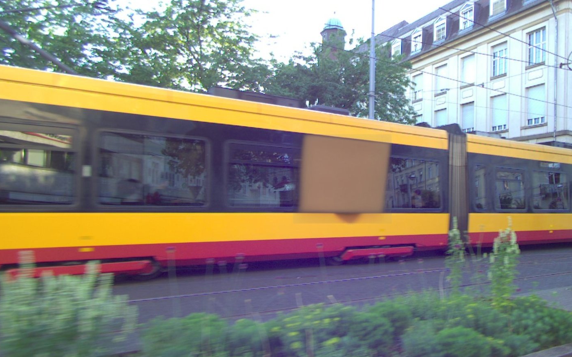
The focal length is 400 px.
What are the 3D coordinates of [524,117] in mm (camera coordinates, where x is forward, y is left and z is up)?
(32474, -20045, 4975)

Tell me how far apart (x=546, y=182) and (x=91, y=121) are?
52.6ft

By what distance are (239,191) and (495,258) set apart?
460 centimetres

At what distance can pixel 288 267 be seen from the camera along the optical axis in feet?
26.9

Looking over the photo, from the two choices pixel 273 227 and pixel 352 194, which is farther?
pixel 352 194

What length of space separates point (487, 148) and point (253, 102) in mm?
6990

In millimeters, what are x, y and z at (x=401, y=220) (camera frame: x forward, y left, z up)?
(9391, -2772, -973)

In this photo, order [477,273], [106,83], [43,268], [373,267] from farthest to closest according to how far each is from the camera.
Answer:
1. [373,267]
2. [477,273]
3. [106,83]
4. [43,268]

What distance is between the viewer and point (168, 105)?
7.28 metres

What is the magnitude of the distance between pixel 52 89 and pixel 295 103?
13.8ft

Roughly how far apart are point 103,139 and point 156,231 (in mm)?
1655

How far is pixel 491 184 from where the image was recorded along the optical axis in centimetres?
1101

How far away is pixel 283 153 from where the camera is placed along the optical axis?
29.5 feet

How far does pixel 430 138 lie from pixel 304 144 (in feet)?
12.0

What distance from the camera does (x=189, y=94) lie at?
7427 millimetres

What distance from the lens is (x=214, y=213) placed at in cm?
747

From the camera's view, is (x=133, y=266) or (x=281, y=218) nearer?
(x=133, y=266)

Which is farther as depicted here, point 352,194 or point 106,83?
point 352,194

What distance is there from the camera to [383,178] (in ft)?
30.5

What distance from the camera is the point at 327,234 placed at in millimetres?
8517

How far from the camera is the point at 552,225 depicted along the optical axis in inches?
480

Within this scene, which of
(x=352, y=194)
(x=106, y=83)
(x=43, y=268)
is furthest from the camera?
(x=352, y=194)

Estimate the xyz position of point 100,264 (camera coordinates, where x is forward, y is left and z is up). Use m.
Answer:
(6.66, 2.94, -1.33)
